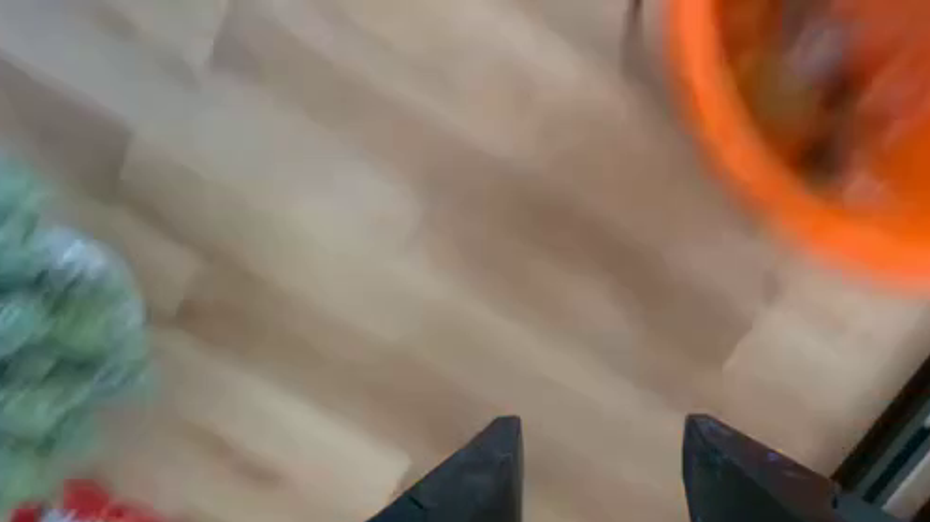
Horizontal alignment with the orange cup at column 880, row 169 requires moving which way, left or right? right
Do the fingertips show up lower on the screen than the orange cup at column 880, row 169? yes
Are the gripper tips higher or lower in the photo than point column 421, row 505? higher
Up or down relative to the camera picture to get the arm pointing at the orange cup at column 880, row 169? up
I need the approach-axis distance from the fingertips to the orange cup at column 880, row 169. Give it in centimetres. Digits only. 16.7
